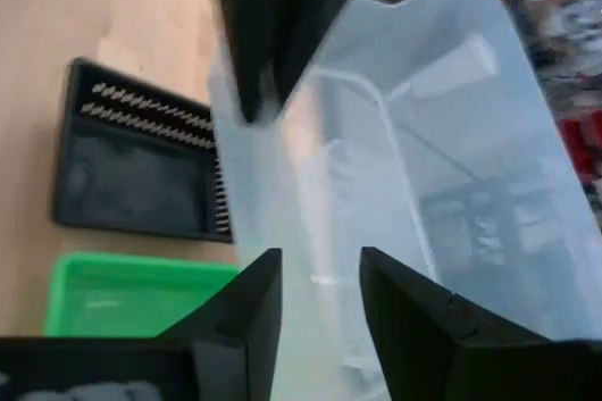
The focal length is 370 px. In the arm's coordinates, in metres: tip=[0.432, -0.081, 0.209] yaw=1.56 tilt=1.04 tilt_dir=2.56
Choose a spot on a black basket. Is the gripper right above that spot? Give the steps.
Black basket: pixel (140, 185)
Where the gripper would land: (91, 323)
Gap right in the image ≈ 0.012 m
Gap up in the image ≈ 0.107 m
Image right, in the arm's axes = (cos(yaw), sin(yaw)) = (cos(1.56), sin(1.56)) = (0.011, 1.000)
Image up, in the arm's axes = (-sin(yaw), cos(yaw)) = (-1.000, 0.011)
Move = gap right × image right + gap up × image up = 0.012 × (0.011, 1.000) + 0.107 × (-1.000, 0.011) = (-0.107, 0.013) m
New position = tip + move = (0.432, -0.081) + (-0.107, 0.013) = (0.325, -0.068) m
Length of the move = √((-0.107)² + 0.013²) = 0.108 m
Lined up (within 0.02 m)? 0.108 ≥ 0.02, so no
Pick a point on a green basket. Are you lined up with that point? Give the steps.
Green basket: pixel (122, 297)
Where the gripper would land: (91, 323)
Gap right in the image ≈ 0.017 m
Gap up in the image ≈ 0.019 m
Image right, in the arm's axes = (cos(yaw), sin(yaw)) = (cos(1.56), sin(1.56)) = (0.011, 1.000)
Image up, in the arm's axes = (-sin(yaw), cos(yaw)) = (-1.000, 0.011)
Move = gap right × image right + gap up × image up = 0.017 × (0.011, 1.000) + 0.019 × (-1.000, 0.011) = (-0.019, 0.017) m
New position = tip + move = (0.432, -0.081) + (-0.019, 0.017) = (0.413, -0.064) m
Length of the move = √((-0.019)² + 0.017²) = 0.025 m
Lined up (within 0.02 m)? 0.025 ≥ 0.02, so no
